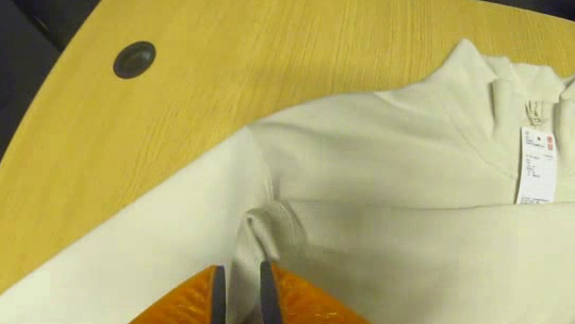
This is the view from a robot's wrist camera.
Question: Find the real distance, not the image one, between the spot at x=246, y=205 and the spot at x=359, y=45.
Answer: It's about 20.2 centimetres.

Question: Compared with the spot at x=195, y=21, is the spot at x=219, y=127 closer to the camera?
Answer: Yes.

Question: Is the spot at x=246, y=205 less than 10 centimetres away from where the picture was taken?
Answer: No.

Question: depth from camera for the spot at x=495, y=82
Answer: It's about 26.2 centimetres away.

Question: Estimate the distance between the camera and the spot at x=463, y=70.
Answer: Roughly 27.1 centimetres.

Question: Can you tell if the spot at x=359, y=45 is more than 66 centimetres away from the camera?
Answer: No.

